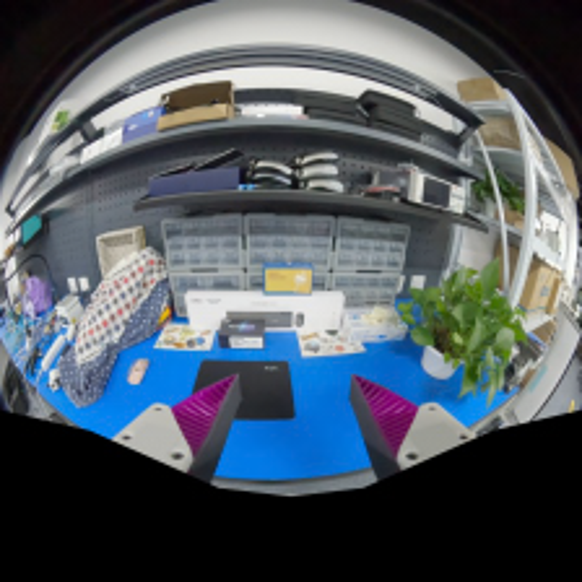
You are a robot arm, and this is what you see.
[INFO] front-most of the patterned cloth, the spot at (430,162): The patterned cloth
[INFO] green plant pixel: (471,323)
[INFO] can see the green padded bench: No
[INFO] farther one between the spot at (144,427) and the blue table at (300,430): The blue table at (300,430)
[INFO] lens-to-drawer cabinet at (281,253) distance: 74.0 cm
